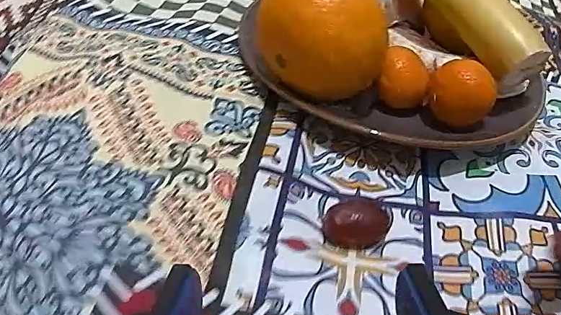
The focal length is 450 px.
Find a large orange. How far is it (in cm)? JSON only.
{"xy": [321, 27], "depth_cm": 18.5}
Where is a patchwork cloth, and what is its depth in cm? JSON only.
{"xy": [77, 131], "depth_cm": 19.0}
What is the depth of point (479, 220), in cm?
19.5
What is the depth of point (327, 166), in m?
0.209
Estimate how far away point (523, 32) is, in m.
0.209
